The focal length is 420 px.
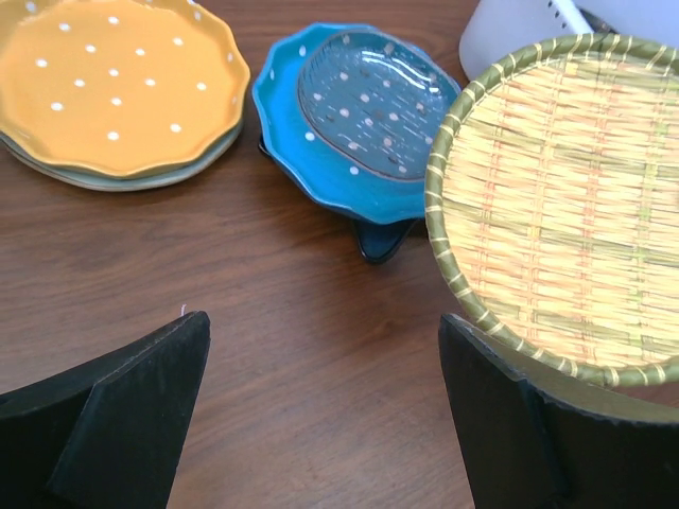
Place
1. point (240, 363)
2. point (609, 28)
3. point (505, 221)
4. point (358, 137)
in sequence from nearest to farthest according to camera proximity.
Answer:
point (505, 221), point (240, 363), point (358, 137), point (609, 28)

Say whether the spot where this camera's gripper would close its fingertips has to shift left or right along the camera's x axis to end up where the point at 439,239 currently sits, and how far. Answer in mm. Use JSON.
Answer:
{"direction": "right", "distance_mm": 53}

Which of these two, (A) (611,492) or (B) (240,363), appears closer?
(A) (611,492)

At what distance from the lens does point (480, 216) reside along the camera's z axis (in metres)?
0.208

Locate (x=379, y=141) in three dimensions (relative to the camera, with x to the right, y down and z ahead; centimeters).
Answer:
(2.8, -9.9, 35.1)

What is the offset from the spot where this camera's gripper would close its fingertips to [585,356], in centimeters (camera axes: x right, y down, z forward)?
(12.0, 2.2, 4.4)

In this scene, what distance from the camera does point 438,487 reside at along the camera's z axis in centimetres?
31.4

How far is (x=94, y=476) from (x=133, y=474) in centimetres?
1.6

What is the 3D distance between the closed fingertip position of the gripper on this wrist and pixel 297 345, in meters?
0.182

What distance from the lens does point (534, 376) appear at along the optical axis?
9.0cm

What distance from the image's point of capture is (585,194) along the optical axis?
0.215 meters

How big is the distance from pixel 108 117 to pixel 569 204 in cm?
32.7

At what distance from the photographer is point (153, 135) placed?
32.0 cm

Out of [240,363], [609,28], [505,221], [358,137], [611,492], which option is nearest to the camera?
[611,492]

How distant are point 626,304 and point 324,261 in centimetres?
21.9

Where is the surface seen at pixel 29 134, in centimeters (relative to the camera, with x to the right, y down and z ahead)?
(-22.7, -8.8, 29.2)

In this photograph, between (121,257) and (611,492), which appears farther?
(121,257)

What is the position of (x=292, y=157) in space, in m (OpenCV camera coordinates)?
(-0.042, -0.077, 0.318)

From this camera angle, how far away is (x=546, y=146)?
0.709ft

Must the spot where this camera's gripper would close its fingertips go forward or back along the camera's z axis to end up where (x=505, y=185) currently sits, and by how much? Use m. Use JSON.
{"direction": "forward", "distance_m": 0.064}

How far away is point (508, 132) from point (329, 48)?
8.36 inches

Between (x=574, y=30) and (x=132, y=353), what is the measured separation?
1.261 ft

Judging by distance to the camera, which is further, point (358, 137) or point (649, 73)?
point (358, 137)

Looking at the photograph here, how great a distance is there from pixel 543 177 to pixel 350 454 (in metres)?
0.231

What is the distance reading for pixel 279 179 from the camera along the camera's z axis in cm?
36.8

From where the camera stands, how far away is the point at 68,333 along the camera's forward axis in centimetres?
28.1

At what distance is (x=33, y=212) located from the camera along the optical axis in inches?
11.86
